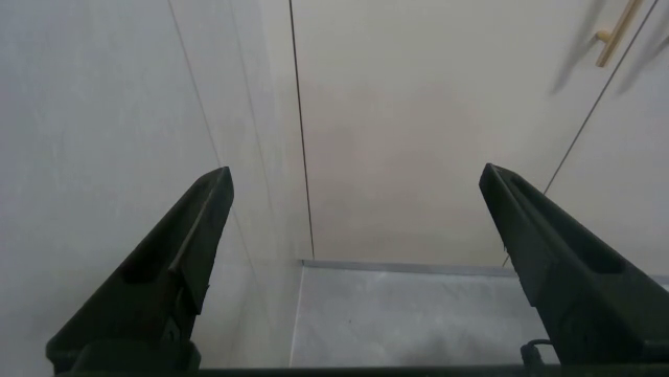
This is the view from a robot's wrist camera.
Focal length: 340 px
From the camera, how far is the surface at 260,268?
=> 46.0 centimeters.
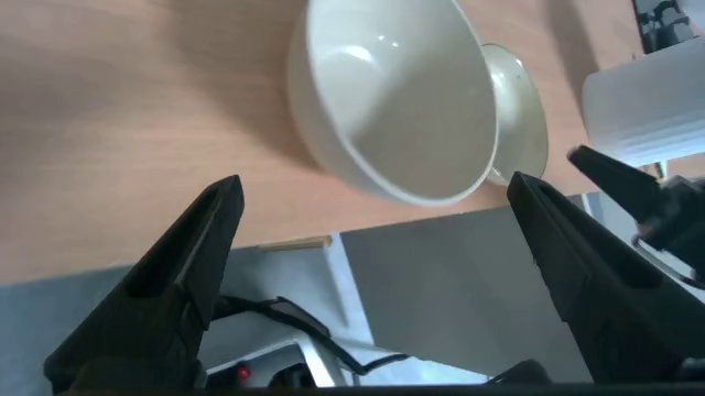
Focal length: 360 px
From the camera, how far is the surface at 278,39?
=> 19.6 centimeters.
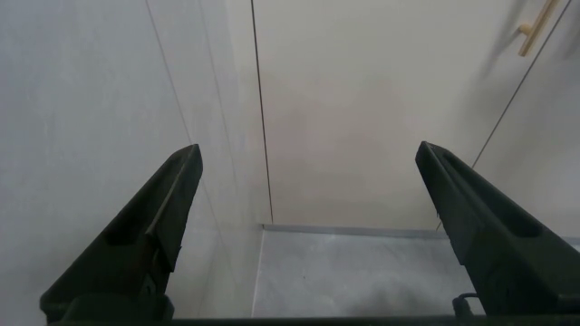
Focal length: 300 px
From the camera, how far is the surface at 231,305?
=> 49.8 centimeters.
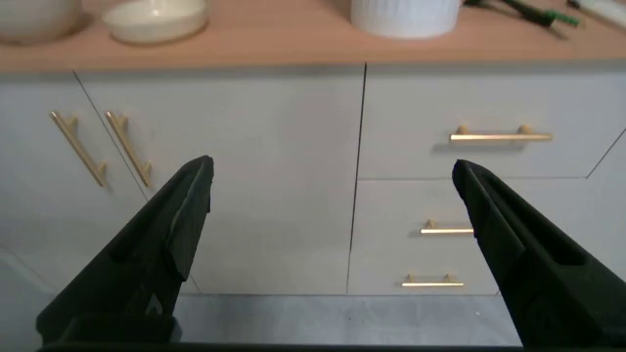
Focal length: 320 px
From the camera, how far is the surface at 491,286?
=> 72.0 centimeters.
